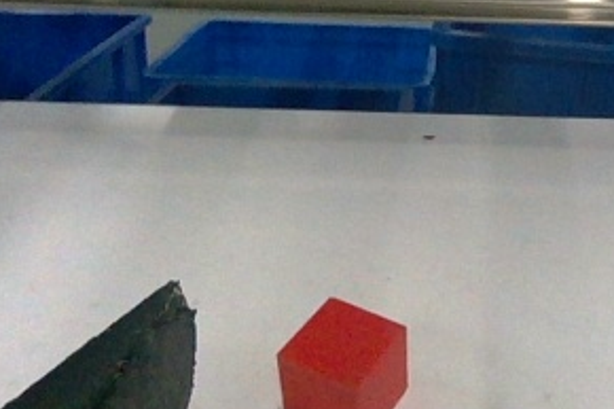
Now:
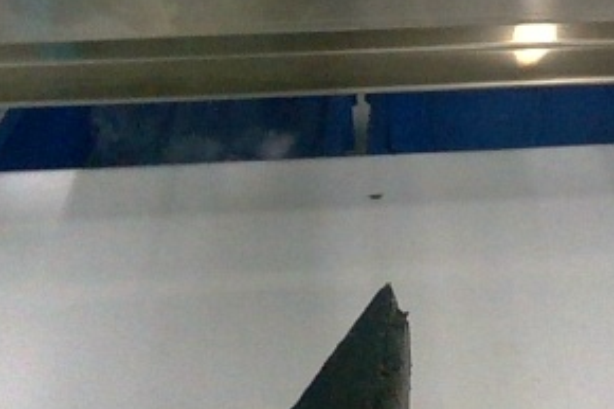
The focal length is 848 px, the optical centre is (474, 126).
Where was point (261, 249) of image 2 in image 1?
[329, 162]
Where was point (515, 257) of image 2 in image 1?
[548, 182]
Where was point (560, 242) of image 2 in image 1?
[587, 176]
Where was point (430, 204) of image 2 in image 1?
[476, 144]
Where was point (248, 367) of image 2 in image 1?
[311, 233]
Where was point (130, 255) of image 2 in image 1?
[218, 159]
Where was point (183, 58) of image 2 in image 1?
out of view
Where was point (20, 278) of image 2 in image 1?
[124, 168]
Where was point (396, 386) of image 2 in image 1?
on the gripper
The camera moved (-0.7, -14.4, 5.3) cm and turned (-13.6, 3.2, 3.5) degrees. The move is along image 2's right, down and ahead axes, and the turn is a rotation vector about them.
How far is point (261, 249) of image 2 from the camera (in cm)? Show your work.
In image 1: (329, 162)
Lens distortion: small
Corrected for the turn = (329, 162) rotated by (13.6, -3.2, -3.5) degrees = (273, -31)
Disparity in y = -31 - 249 = -280 px
Pixels from centre = -31 - 126 = -157 px
Depth = (focal length * move down - pixels from centre * move ahead) / disparity = (848 * (-14.4) - (-157) * 5.3) / (-280) = (-12211.2 - (-832.1)) / (-280) = -11379.1 / (-280) = 40.6 cm
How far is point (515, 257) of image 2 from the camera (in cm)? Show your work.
In image 1: (548, 182)
Lens distortion: small
Corrected for the turn = (548, 182) rotated by (13.6, -3.2, -3.5) degrees = (498, -24)
Disparity in y = -24 - 257 = -281 px
Pixels from centre = -24 - 126 = -150 px
Depth = (focal length * move down - pixels from centre * move ahead) / disparity = (848 * (-14.4) - (-150) * 5.3) / (-281) = (-12211.2 - (-795)) / (-281) = -11416.2 / (-281) = 40.6 cm
